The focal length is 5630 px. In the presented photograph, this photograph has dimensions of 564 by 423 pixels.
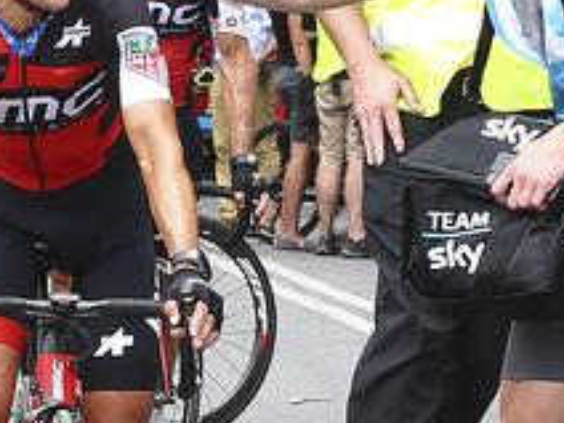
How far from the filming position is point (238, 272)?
20130 mm

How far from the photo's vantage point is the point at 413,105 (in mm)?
14207

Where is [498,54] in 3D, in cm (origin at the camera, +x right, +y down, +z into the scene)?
(50, -36, 1298)

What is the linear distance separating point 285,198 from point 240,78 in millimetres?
13543

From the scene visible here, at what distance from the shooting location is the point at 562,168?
11016 mm

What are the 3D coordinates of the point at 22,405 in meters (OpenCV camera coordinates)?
(-0.61, 0.46, 13.27)

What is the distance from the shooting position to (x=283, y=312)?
2868cm

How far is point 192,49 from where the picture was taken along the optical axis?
60.2 ft

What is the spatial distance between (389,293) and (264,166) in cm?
2393

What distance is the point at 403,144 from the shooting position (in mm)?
13961

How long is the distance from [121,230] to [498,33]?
1.90m

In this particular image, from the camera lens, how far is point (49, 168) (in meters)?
13.2

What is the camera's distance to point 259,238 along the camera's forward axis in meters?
36.6

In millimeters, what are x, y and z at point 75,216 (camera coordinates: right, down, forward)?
(-486, 13, 13257)

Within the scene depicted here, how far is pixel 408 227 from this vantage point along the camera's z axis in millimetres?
11668

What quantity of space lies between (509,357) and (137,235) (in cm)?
196

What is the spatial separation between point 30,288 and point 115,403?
2.92 feet

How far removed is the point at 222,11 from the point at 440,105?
7707mm
